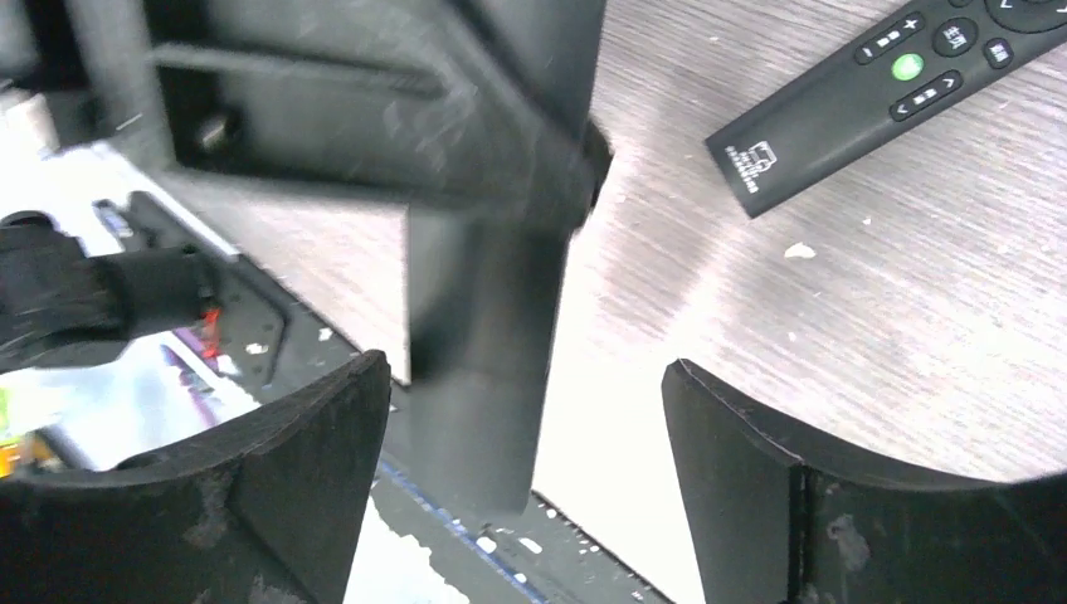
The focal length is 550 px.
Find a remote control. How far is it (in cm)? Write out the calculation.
Location: (950, 44)
Edges: (864, 34), (916, 125)
Span in the image = sqrt((916 - 864)^2 + (125 - 34)^2) = 105 px
Real span: about 3.8 cm
Distance from the camera = focal length * real span / span in the image = 550 * 3.8 / 105 = 19.9 cm
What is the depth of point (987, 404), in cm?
21.0
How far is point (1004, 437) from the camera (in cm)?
21.0
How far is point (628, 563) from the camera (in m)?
0.301
